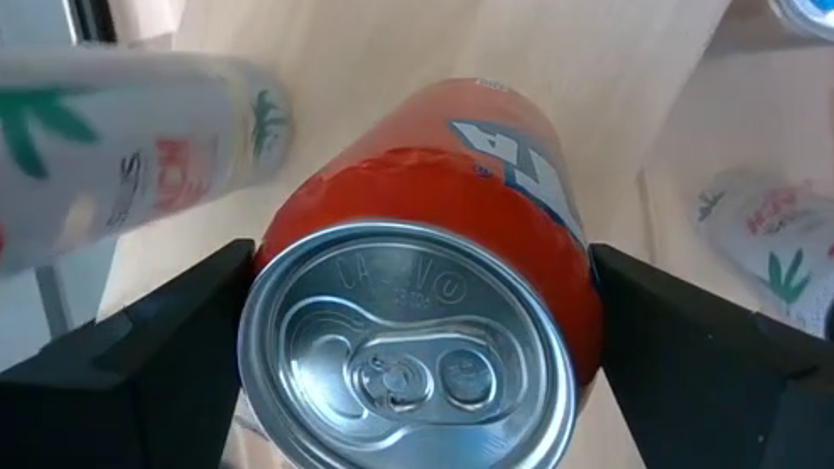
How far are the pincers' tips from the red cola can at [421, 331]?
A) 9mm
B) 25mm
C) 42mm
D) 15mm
B) 25mm
